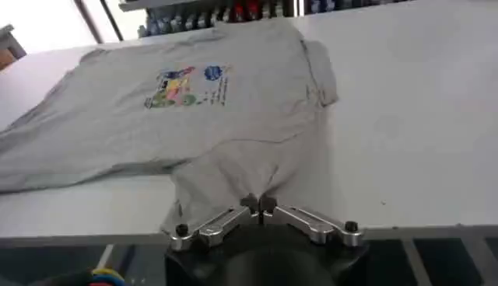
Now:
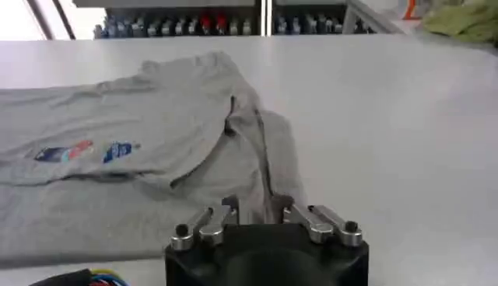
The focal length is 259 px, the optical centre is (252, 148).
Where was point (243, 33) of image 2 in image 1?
[276, 16]
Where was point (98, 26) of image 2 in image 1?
[141, 27]
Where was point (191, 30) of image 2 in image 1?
[225, 19]
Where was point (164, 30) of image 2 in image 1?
[200, 23]
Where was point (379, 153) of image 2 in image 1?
[422, 116]
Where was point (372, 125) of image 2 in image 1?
[414, 91]
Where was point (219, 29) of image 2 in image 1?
[252, 15]
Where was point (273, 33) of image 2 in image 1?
[306, 13]
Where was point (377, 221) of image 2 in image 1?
[421, 176]
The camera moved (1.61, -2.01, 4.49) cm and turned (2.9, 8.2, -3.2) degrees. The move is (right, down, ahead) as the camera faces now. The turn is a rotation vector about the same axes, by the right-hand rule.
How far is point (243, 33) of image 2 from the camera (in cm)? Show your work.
Same point in image 1: (276, 16)
Lens distortion: small
Corrected for the turn = (276, 16) rotated by (-2.9, -8.2, 3.2) degrees = (245, 33)
Disparity in x = 245 - 243 = 2 px, too small to triangulate
Depth by eye ≈ 135.4 cm
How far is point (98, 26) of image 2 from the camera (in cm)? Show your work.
Same point in image 1: (141, 27)
Lens distortion: small
Corrected for the turn = (141, 27) rotated by (-2.9, -8.2, 3.2) degrees = (104, 27)
Disparity in x = 104 - 98 = 6 px, too small to triangulate
Depth by eye ≈ 138.0 cm
